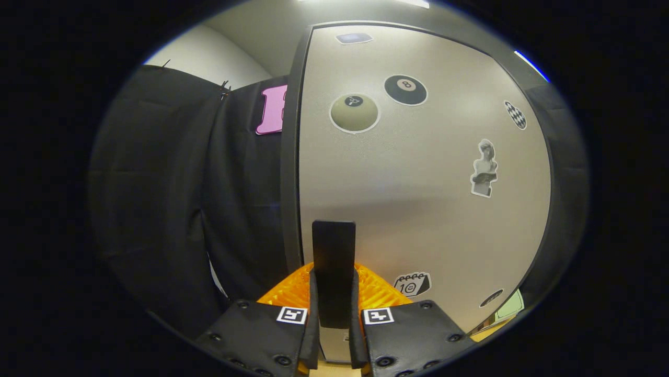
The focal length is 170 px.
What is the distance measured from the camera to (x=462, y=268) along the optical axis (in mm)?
125

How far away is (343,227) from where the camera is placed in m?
0.107

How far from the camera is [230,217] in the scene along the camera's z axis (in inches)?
20.23

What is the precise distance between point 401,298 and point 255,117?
68.1cm

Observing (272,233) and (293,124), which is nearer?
(293,124)

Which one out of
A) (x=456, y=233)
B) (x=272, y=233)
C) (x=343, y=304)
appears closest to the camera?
(x=343, y=304)

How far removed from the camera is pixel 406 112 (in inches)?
5.12

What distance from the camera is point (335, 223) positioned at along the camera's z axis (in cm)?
10.8

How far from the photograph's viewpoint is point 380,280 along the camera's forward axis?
0.098 meters

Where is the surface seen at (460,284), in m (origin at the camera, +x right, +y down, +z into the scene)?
(0.146, 0.122, 0.125)

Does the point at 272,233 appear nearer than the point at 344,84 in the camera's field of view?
No

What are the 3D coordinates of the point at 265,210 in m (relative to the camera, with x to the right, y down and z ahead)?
(-0.224, 0.066, 0.501)

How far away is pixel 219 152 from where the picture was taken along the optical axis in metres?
0.529

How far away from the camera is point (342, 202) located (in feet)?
0.480

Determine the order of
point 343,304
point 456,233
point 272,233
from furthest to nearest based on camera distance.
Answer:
point 272,233, point 456,233, point 343,304

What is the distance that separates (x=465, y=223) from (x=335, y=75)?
0.220 m

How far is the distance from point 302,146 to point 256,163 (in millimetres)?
430

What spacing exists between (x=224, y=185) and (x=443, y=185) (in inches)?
25.27

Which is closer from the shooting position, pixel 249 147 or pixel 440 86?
pixel 440 86

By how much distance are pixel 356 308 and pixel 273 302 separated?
4.6 cm

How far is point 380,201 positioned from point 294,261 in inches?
4.25

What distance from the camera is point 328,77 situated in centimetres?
14.2

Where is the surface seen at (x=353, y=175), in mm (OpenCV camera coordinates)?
(16, -17, 143)
